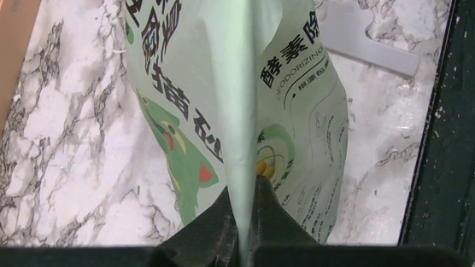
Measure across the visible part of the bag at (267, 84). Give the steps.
Physical span ≈ 12.0 cm
Edges: (131, 84), (341, 84)
Apparent span = 341 − 131 = 210 px
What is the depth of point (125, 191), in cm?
35.4
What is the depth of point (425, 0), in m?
0.349
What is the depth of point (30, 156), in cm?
36.8
